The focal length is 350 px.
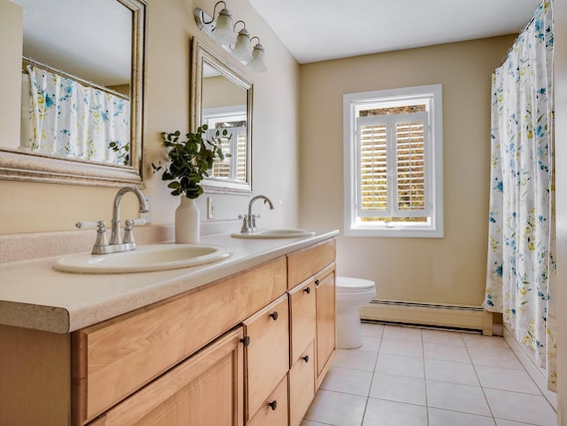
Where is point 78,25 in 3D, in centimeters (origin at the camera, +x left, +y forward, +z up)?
(67, 116, 61)

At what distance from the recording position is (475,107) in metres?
2.72

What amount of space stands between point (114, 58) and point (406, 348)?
241cm

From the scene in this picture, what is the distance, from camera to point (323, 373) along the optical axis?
1.86 m

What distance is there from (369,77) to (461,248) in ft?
5.37

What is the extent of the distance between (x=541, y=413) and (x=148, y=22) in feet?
8.17

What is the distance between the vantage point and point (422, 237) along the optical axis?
2865 mm

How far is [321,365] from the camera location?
183cm

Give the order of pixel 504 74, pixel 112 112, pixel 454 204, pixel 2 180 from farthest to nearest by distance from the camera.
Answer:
pixel 454 204, pixel 504 74, pixel 112 112, pixel 2 180

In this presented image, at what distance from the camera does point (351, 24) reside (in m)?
2.53

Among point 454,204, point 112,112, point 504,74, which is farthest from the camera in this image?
point 454,204

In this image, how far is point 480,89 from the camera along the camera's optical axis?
270 cm

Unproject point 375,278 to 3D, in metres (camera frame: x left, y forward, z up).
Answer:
(-0.79, 2.99, -0.57)

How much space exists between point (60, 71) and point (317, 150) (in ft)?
7.62

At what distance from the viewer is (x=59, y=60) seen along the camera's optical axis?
1.09 metres

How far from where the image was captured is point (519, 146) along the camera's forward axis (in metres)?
2.05

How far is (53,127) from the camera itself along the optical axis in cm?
106

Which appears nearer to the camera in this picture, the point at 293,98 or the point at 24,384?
the point at 24,384

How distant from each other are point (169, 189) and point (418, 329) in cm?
229

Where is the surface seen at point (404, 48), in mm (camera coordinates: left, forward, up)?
(-1005, 2888, 1367)

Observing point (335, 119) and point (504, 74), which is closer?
point (504, 74)

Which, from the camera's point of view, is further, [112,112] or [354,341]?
[354,341]

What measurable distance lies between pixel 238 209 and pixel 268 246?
92 cm
